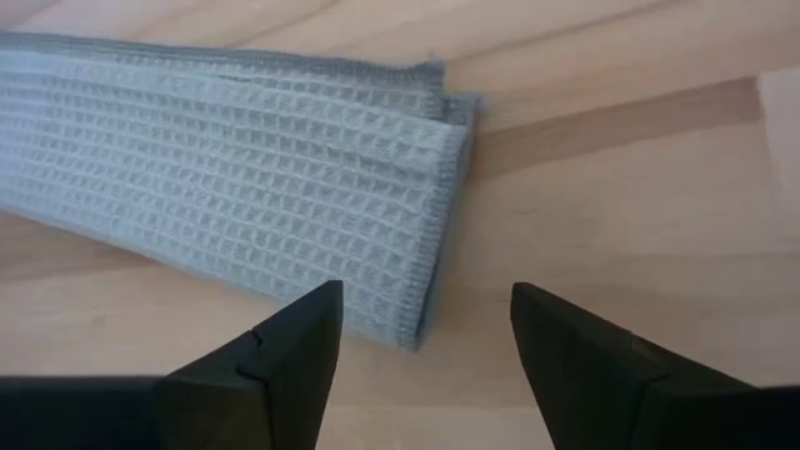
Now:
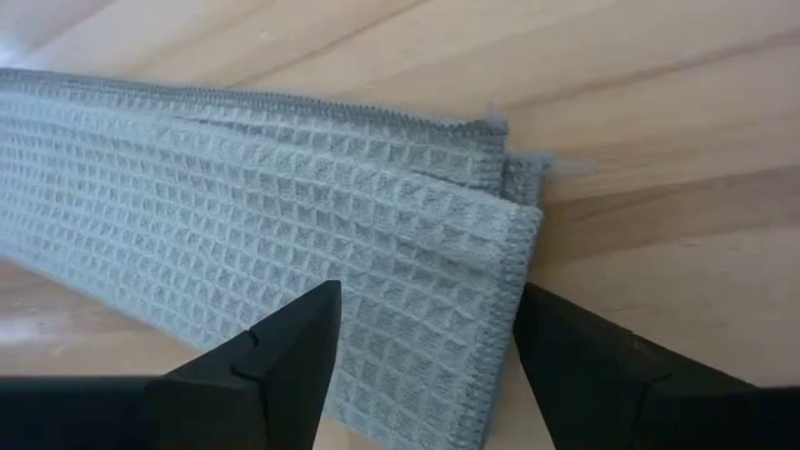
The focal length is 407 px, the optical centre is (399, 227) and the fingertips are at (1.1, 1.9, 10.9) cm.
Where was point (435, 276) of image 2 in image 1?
[389, 185]
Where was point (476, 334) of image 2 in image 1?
[420, 224]
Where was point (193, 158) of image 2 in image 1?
[189, 101]
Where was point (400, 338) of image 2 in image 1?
[361, 234]
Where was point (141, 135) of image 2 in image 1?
[142, 83]
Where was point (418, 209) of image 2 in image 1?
[377, 131]
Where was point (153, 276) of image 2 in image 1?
[146, 207]
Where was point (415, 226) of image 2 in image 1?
[375, 144]
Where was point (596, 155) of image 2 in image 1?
[514, 96]
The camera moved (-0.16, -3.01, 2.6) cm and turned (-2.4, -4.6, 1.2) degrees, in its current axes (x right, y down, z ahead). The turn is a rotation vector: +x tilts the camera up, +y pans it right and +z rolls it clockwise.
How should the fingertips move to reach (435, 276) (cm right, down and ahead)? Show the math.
Match in image 1: (389, 185)
Lens distortion: small
Without the rotation = (389, 185) rotated by (2.4, 4.6, -1.2) degrees = (421, 167)
Disparity in y = 167 - 276 = -109 px
Pixels from centre = 167 - 227 = -60 px
Depth = (focal length * move down - pixels from centre * move ahead) / disparity = (407 * (-3.01) - (-60) * 2.6) / (-109) = (-1225.07 - (-156)) / (-109) = -1069.07 / (-109) = 9.8 cm
Right of the camera = (x - centre x) * depth / focal length = (435 - 399) * 9.8 / 407 = 0.9 cm
Down from the camera = (y - centre y) * depth / focal length = (276 - 227) * 9.8 / 407 = 1.2 cm
Offset = (right, down, depth) - fingertips = (0.9, 1.2, 9.8) - (1.1, 1.9, 10.9) = (-0.2, -0.7, -1.1) cm
Would the fingertips close on that exact spot? yes
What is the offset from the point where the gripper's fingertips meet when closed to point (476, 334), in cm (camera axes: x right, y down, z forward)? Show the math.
Match in image 1: (420, 224)
Lens distortion: small
Without the rotation = (420, 224) rotated by (2.4, 4.6, -1.2) degrees = (453, 206)
Disparity in y = 206 - 334 = -128 px
Pixels from centre = 206 - 227 = -21 px
Depth = (focal length * move down - pixels from centre * move ahead) / disparity = (407 * (-3.01) - (-21) * 2.6) / (-128) = (-1225.07 - (-54.6)) / (-128) = -1170.47 / (-128) = 9.1 cm
Right of the camera = (x - centre x) * depth / focal length = (476 - 399) * 9.1 / 407 = 1.7 cm
Down from the camera = (y - centre y) * depth / focal length = (334 - 227) * 9.1 / 407 = 2.4 cm
Offset = (right, down, depth) - fingertips = (1.7, 2.4, 9.1) - (1.1, 1.9, 10.9) = (0.6, 0.5, -1.8) cm
Would the fingertips close on that exact spot? yes
